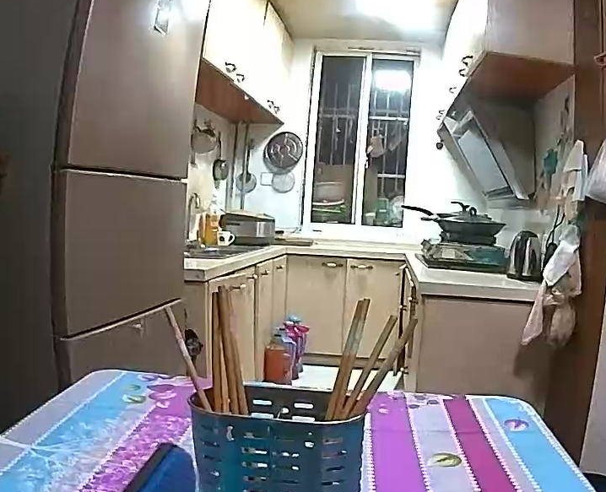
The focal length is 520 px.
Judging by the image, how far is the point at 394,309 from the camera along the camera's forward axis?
327.9 centimetres

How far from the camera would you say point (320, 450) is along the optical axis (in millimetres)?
398

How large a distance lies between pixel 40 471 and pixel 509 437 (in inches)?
25.18

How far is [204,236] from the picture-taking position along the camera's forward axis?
3226 millimetres

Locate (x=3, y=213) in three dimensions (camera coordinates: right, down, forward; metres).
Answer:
(-0.699, -0.093, 1.055)

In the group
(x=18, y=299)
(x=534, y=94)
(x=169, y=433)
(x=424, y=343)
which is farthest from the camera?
(x=534, y=94)

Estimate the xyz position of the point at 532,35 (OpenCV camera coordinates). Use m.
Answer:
(0.822, -0.824, 1.715)

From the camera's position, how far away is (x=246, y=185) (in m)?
3.855

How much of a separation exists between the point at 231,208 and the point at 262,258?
3.557 ft

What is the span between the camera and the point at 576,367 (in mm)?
1555

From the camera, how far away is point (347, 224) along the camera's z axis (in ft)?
12.898

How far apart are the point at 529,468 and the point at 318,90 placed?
3.636 meters

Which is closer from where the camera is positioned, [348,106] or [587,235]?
[587,235]

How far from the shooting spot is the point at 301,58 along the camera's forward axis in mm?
3809

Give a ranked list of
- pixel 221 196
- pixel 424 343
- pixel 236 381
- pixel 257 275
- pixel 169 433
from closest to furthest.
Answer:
1. pixel 236 381
2. pixel 169 433
3. pixel 424 343
4. pixel 257 275
5. pixel 221 196

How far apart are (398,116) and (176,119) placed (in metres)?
2.704

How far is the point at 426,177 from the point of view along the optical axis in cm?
373.2

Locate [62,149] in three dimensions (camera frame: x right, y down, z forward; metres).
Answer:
(-0.517, -0.211, 1.009)

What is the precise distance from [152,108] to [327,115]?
2.728m

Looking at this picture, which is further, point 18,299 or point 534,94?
point 534,94

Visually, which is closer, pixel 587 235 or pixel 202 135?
pixel 587 235

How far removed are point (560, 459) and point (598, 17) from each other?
152.9 centimetres

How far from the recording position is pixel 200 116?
10.416ft
